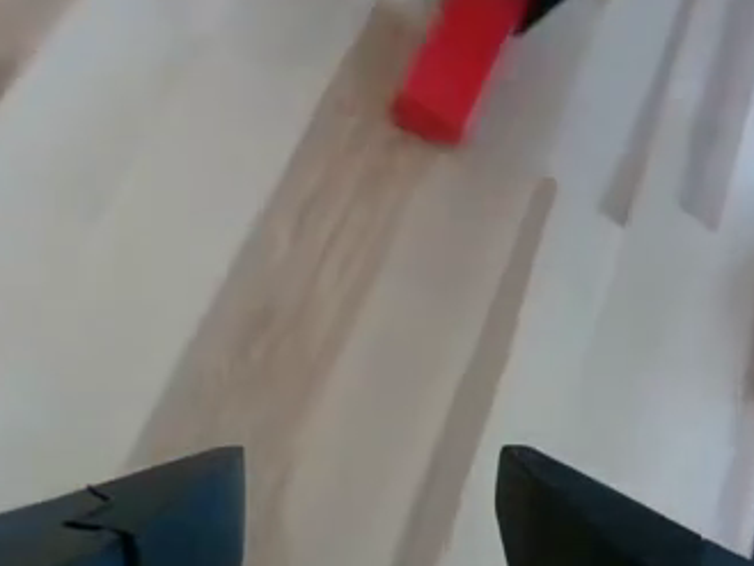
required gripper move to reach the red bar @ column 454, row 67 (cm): right 4.4, up 6.1, forward 19.7
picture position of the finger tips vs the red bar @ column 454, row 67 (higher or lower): lower
